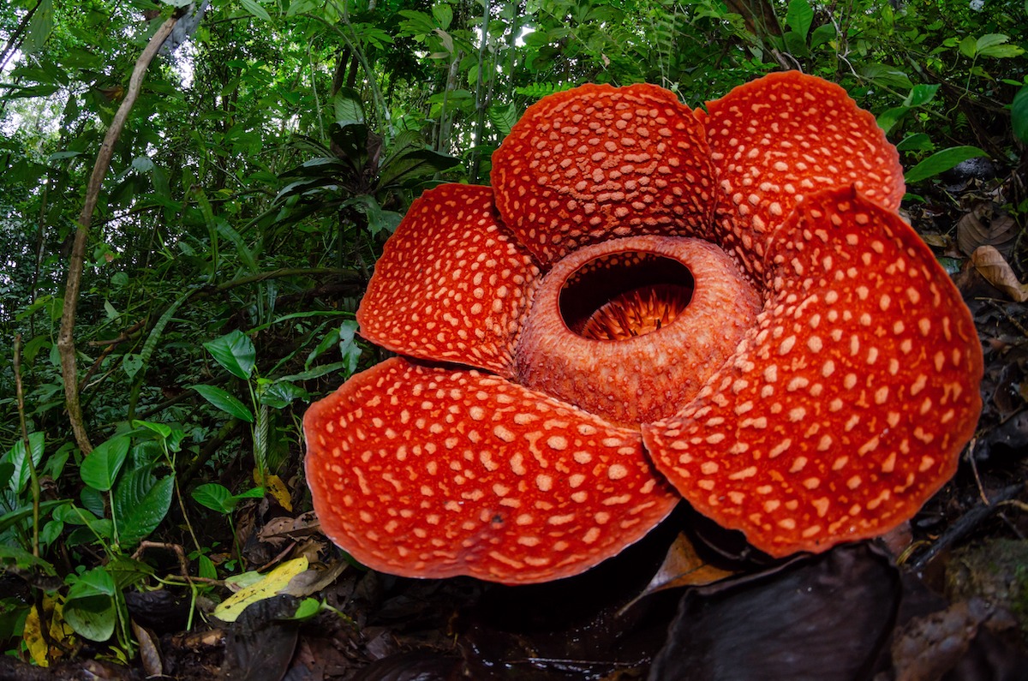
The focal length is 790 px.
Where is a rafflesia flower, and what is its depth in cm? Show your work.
Location: (648, 344)
Edges: (309, 442), (931, 262)
Span in the image = sqrt((931 - 309)^2 + (442 - 262)^2) = 648 px
Actual span: about 73.3 cm
Distance = focal length * actual span / span in the image = 790 * 73.3 / 648 = 89.4 cm
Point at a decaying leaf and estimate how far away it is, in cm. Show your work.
Location: (682, 569)
Edges: (625, 606), (728, 570)
Span in the image = sqrt((728 - 625)^2 + (606 - 570)^2) = 109 px
Actual span: about 10.6 cm
Distance = focal length * actual span / span in the image = 790 * 10.6 / 109 = 76.8 cm
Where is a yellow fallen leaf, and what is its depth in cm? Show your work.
Location: (260, 589)
Edges: (215, 616), (307, 559)
Span in the image = sqrt((307 - 215)^2 + (616 - 559)^2) = 108 px
Actual span: about 13.3 cm
Distance = focal length * actual span / span in the image = 790 * 13.3 / 108 = 97.3 cm
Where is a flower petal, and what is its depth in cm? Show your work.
Location: (473, 479)
Edges: (309, 451), (670, 510)
Span in the image = sqrt((670 - 309)^2 + (510 - 451)^2) = 366 px
Actual span: about 39.2 cm
Distance = focal length * actual span / span in the image = 790 * 39.2 / 366 = 84.6 cm
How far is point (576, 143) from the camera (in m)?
1.04
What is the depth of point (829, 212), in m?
0.82
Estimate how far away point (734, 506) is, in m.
0.72
